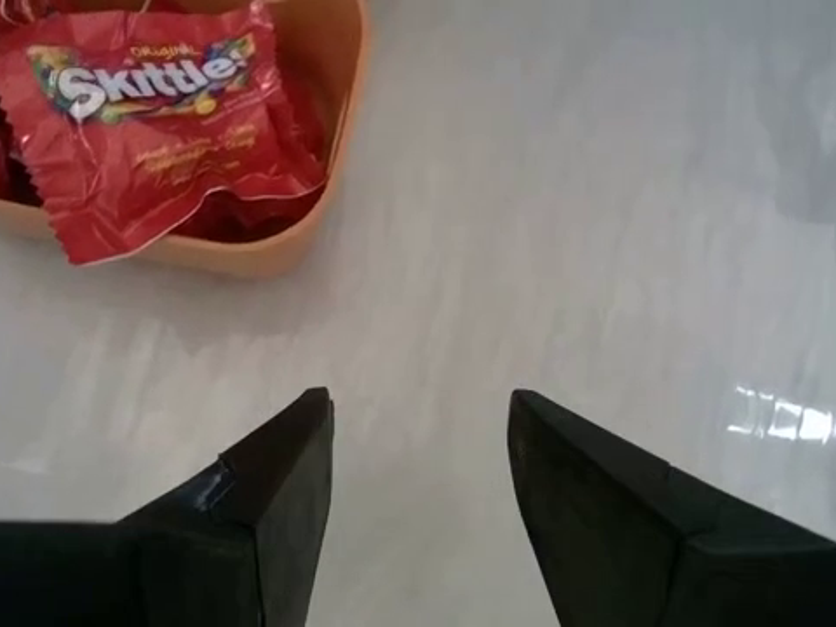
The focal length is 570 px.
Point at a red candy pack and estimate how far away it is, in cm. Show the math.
Position in the image: (143, 98)
Edge pixels: (23, 158), (277, 72)
Apparent size = √((277 - 23)² + (158 - 72)²) = 268 px
Real size ≈ 7.2 cm
Depth = focal length · real size / apparent size = 570 · 7.2 / 268 = 15.3 cm
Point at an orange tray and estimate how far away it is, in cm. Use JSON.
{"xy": [337, 42], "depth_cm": 18.9}
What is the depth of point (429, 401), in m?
0.21
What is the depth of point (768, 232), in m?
0.24
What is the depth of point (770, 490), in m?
0.21
